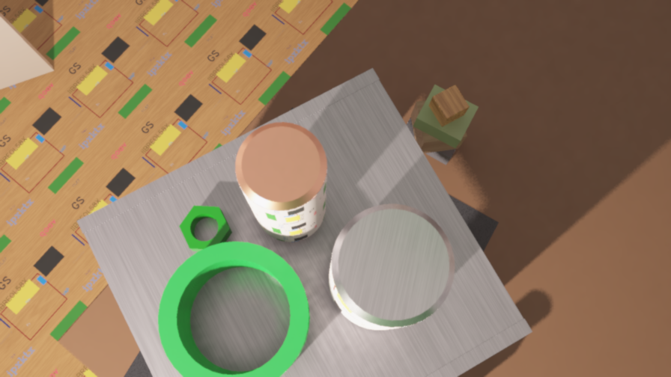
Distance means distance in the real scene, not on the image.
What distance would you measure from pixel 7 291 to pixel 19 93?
1.612ft

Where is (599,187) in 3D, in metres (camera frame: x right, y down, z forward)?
(0.341, -0.001, 0.863)

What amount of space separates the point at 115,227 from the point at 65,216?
1202 mm

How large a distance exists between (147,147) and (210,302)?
1225mm

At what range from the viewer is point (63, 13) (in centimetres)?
172.3

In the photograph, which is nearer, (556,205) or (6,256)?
(556,205)

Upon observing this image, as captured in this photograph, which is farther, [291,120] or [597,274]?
[597,274]

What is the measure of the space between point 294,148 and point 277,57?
53.84 inches

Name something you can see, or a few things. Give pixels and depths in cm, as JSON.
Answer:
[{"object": "nut", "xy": [197, 217], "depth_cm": 49.6}, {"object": "can", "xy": [391, 268], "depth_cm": 39.4}]

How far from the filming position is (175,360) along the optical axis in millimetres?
439

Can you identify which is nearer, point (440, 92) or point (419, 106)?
point (440, 92)

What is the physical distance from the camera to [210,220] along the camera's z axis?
509mm

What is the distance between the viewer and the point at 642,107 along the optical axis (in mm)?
889

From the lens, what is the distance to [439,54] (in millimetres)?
899

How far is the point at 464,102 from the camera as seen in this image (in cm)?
73.1

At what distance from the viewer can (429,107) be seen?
0.76 metres

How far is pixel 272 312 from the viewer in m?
0.49

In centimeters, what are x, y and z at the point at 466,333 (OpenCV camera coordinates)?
(9.7, 10.7, 49.5)
